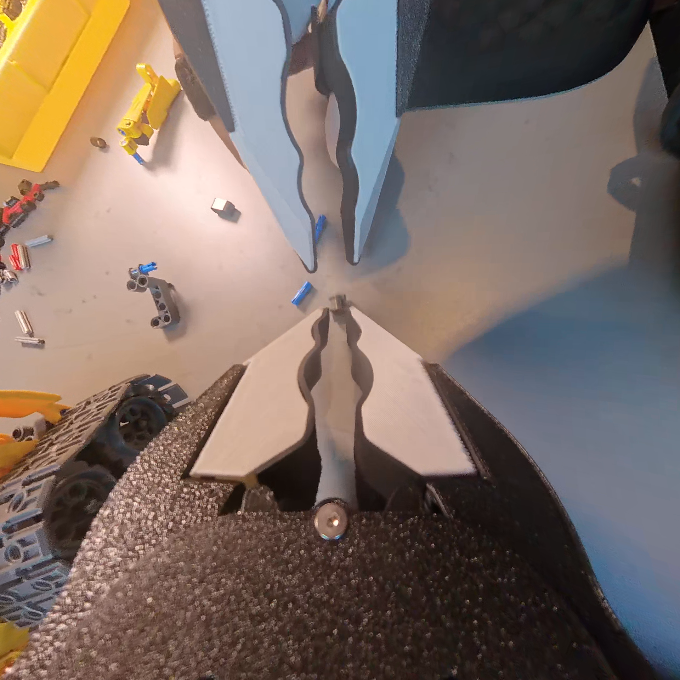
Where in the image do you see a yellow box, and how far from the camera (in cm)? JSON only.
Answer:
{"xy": [44, 73], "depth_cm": 22.2}

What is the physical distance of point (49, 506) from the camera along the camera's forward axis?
9.6 cm

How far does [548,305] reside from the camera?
140 millimetres

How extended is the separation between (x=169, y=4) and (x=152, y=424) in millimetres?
175

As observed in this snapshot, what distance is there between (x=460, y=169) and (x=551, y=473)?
0.16 meters

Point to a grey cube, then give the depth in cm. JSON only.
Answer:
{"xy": [222, 208], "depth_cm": 19.0}

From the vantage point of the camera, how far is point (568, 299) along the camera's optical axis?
0.455ft

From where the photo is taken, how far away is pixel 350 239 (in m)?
0.14

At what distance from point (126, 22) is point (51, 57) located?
93 millimetres

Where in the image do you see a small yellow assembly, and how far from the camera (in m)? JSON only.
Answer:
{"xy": [147, 106], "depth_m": 0.213}

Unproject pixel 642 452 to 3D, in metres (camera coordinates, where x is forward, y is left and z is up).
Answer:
(0.121, -0.128, -0.048)

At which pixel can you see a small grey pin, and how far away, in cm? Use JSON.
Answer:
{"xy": [338, 300], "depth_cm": 16.2}

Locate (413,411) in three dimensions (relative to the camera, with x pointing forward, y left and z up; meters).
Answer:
(0.080, -0.021, -0.020)

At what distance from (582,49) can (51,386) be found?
38.1 cm

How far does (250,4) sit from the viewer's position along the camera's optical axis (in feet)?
0.30

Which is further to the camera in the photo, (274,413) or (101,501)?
(101,501)

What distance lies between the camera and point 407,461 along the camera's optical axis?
0.07 meters

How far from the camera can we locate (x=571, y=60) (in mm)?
148

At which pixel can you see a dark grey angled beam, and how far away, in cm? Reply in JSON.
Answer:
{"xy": [158, 298], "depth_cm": 18.5}

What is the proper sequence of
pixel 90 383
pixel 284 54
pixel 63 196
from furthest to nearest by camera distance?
pixel 63 196, pixel 90 383, pixel 284 54

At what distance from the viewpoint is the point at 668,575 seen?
0.11 metres

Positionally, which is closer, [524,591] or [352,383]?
[524,591]
